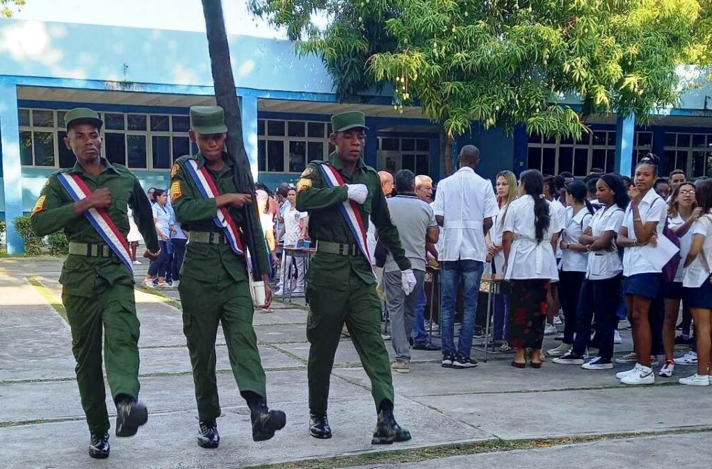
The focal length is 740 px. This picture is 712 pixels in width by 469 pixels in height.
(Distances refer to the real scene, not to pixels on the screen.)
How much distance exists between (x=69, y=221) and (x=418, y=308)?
470cm

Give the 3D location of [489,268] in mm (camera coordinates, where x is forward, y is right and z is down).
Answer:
(9086, 1632, 418)

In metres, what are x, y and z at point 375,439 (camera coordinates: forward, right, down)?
(4.55, 0.12, 1.26)

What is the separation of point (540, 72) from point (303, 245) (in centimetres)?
810

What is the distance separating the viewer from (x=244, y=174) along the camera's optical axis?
4.57 m

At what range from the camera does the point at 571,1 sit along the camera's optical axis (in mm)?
15773

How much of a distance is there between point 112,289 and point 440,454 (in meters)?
2.16

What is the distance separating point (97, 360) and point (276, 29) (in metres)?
15.4

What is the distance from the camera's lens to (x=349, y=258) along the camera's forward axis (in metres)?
4.75

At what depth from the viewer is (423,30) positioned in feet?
51.6

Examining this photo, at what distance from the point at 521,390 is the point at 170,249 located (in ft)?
28.2

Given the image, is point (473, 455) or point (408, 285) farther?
point (408, 285)

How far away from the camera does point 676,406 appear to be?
5738mm

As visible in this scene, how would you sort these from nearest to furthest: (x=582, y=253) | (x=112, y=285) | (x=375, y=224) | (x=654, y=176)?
(x=112, y=285), (x=375, y=224), (x=654, y=176), (x=582, y=253)

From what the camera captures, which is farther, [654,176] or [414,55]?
[414,55]

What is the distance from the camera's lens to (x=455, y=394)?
5969mm

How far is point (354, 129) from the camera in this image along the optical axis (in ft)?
15.8

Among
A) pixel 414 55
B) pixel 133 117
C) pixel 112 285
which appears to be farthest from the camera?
pixel 133 117

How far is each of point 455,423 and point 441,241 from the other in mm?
2637

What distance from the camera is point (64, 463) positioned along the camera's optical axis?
4.20 meters

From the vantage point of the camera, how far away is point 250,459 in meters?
4.27

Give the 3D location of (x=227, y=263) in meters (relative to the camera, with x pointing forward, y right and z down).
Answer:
(4.42, -0.77, 0.17)

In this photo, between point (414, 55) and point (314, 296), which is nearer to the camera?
point (314, 296)
